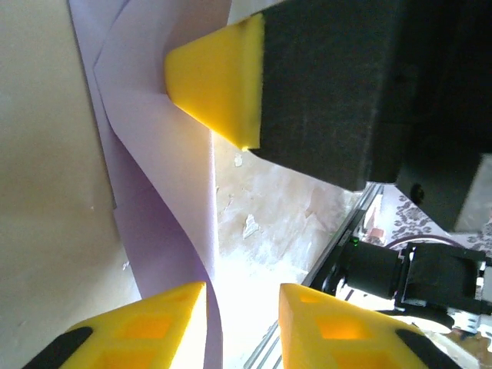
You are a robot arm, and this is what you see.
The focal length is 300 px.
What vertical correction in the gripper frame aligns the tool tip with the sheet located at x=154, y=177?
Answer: up: 3.0 centimetres
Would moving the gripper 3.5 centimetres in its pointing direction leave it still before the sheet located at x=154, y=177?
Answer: nope
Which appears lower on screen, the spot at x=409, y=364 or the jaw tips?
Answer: the spot at x=409, y=364
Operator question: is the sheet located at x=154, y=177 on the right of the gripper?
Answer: nope
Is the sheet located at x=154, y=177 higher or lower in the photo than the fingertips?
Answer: higher
